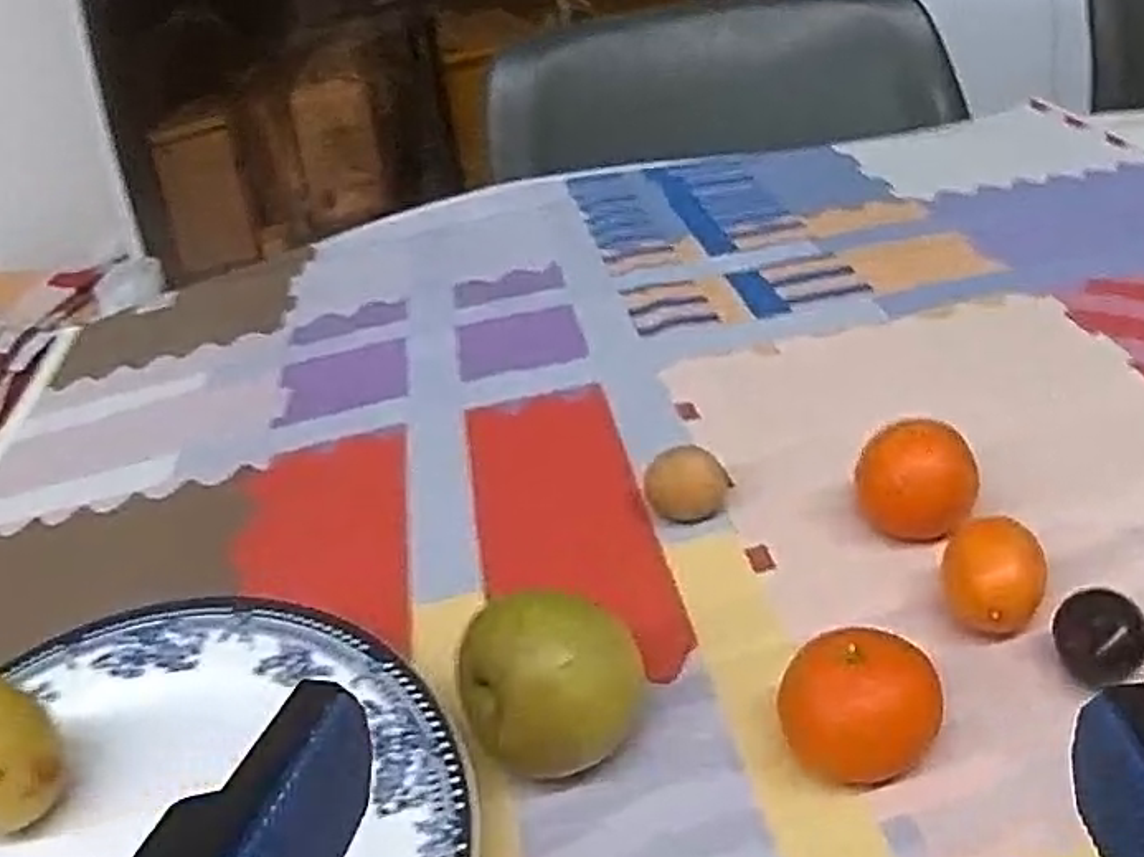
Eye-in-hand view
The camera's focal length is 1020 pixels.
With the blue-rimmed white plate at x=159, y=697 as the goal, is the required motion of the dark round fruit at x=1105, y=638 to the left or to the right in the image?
left
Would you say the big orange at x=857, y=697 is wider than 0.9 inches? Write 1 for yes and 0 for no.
1
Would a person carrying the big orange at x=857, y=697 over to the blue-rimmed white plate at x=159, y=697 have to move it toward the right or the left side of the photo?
left
